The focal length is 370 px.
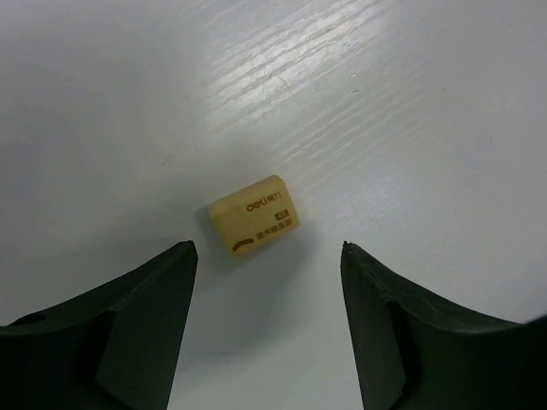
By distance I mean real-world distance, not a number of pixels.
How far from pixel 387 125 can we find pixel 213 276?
0.102 meters

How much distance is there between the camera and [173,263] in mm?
123

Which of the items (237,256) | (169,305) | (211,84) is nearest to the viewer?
(169,305)

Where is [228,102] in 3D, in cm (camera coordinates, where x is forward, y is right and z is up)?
(14.5, -1.7, 4.0)

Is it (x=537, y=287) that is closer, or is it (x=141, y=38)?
(x=141, y=38)

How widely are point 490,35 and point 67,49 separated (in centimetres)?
17.3

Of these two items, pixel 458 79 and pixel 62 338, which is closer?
pixel 62 338

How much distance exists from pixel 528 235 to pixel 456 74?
10.5cm

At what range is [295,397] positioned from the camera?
195 mm

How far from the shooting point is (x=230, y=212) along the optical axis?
0.146 meters

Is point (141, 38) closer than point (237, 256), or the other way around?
point (141, 38)

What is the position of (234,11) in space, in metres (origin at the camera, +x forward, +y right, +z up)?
(0.136, -0.014, 0.071)

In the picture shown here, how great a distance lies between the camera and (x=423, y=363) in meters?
0.065

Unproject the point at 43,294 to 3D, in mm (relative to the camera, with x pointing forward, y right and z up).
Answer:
(148, -91, -36)

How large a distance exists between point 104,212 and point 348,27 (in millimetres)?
121

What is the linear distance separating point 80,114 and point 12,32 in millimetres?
31

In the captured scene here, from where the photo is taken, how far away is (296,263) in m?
0.172

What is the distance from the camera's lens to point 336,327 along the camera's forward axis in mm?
189

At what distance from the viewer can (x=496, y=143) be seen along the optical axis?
18.1 cm

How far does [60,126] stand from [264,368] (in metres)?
0.141

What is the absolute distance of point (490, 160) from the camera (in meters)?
0.183

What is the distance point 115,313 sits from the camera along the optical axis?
0.082 m

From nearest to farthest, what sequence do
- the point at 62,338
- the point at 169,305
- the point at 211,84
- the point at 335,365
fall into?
the point at 62,338
the point at 169,305
the point at 211,84
the point at 335,365
